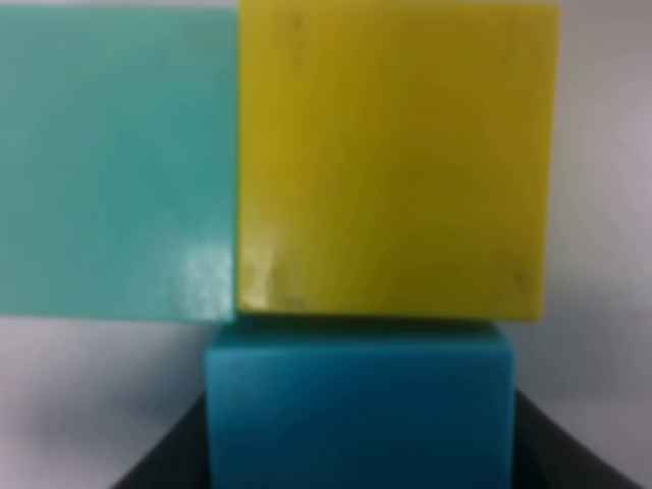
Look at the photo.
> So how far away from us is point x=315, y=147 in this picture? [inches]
I'd estimate 2.9 inches.
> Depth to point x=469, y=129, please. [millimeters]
About 74 millimeters.
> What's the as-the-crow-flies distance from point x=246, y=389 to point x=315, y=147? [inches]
That's roughly 1.3 inches.
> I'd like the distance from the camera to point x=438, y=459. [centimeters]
It's about 8.1 centimeters away.
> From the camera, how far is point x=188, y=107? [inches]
Point x=188, y=107 sits about 3.0 inches away.
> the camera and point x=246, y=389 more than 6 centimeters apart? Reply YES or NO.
YES.
